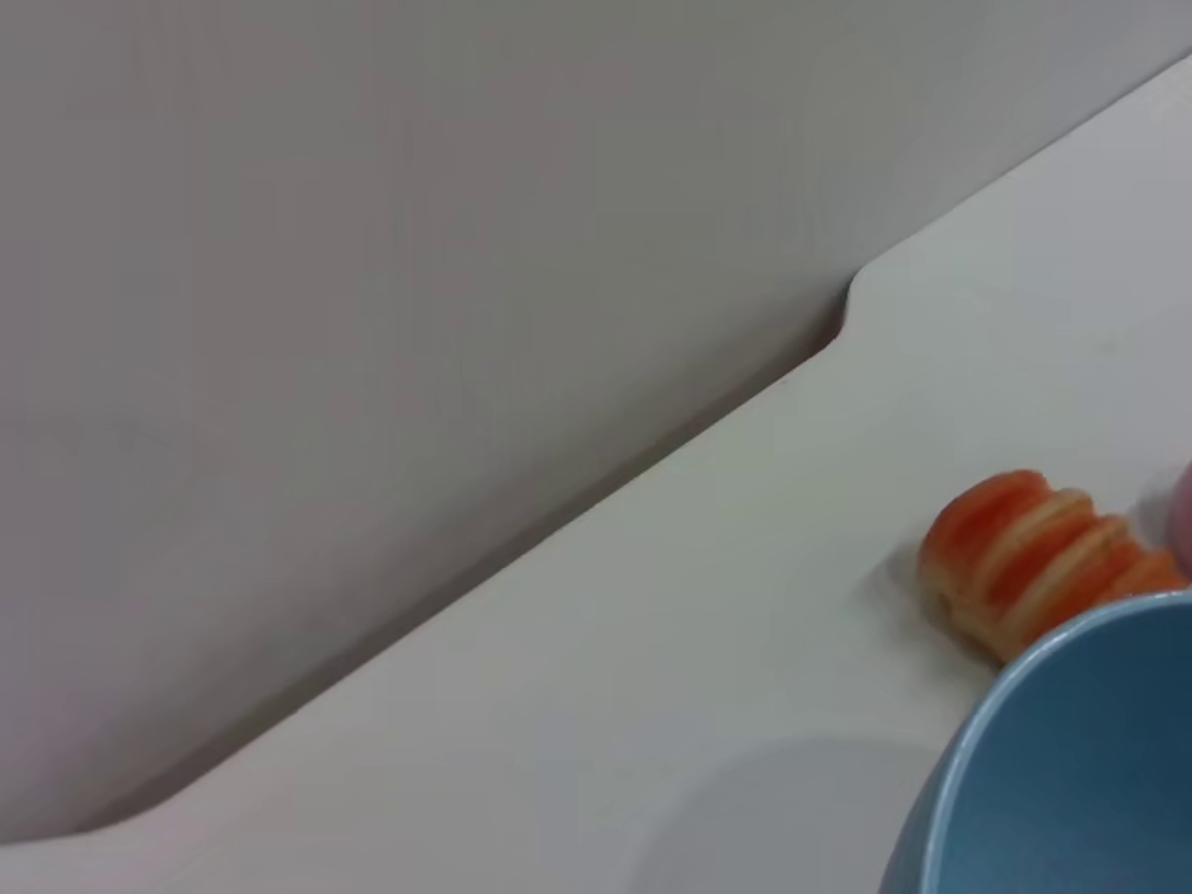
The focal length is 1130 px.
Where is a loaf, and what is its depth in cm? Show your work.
Position in the image: (1038, 555)
Edges: (933, 598), (1121, 517)
Apparent size = √((1121 − 933)² + (598 − 517)²) = 205 px
True size ≈ 5.9 cm
Depth = focal length × true size / apparent size = 1130 × 5.9 / 205 = 32.5 cm
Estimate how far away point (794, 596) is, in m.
0.367
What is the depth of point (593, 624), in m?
0.357
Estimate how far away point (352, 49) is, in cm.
25.1
